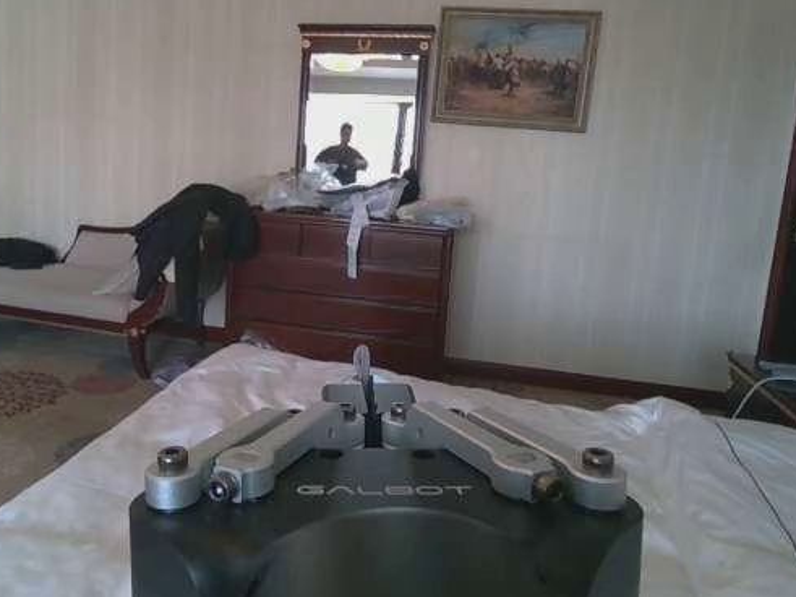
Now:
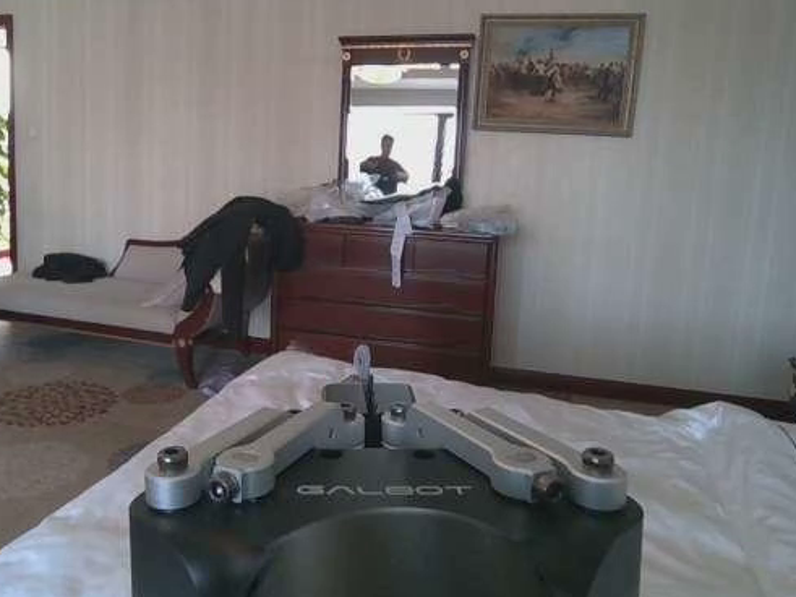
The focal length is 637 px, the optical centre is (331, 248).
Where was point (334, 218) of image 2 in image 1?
[291, 207]
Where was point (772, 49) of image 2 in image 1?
[720, 51]
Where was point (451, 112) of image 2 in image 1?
[411, 102]
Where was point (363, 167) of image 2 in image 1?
[322, 157]
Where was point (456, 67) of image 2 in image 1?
[416, 58]
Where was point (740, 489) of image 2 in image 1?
[675, 484]
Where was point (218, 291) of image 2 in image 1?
[171, 279]
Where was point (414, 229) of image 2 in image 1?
[370, 220]
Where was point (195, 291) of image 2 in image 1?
[148, 279]
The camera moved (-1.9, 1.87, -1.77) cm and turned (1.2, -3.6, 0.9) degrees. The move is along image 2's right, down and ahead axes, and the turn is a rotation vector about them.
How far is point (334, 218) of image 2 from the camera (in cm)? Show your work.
In image 1: (291, 207)
Lens distortion: small
Without the rotation = (291, 207) rotated by (-1.2, 3.6, -0.9) degrees = (331, 221)
Disparity in x = 331 - 334 = -3 px, too small to triangulate
Depth by eye ≈ 335.0 cm
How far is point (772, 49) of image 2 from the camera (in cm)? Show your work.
In image 1: (720, 51)
Lens distortion: small
Without the rotation = (720, 51) rotated by (-1.2, 3.6, -0.9) degrees = (771, 51)
Disparity in y = 51 - 49 = 2 px, too small to triangulate
Depth by eye ≈ 304.7 cm
